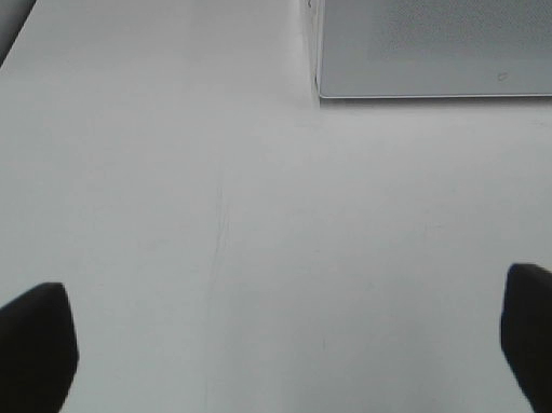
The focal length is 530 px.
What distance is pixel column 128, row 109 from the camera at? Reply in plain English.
21.7 inches.

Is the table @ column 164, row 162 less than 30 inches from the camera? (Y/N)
Y.

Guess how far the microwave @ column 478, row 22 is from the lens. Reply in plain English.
About 18.4 inches.

